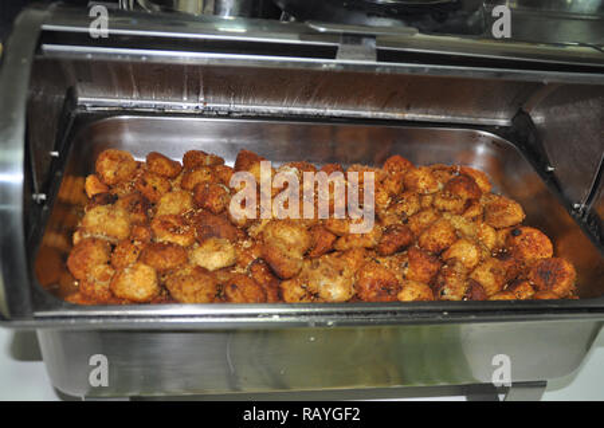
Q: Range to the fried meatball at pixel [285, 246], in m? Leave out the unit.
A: 0.719
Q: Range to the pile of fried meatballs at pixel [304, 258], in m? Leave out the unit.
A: 0.740
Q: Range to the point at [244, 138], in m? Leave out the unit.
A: 0.833
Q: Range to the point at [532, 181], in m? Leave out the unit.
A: 0.823
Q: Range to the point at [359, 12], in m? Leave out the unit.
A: 0.718
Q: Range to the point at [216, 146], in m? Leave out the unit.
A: 0.839
